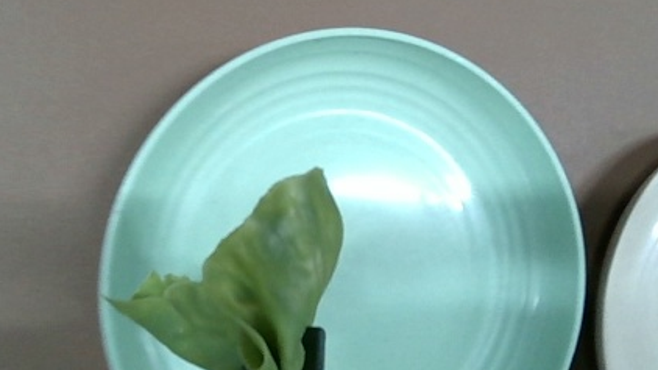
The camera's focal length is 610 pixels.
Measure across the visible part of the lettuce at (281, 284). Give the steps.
Physical size: about 5.3 cm
Opposite edges: (176, 355), (342, 244)
Size in the image = sqrt((342 - 176)^2 + (355 - 244)^2) = 200 px
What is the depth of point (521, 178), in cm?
26.4
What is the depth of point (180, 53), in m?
0.250
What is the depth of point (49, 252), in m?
0.233
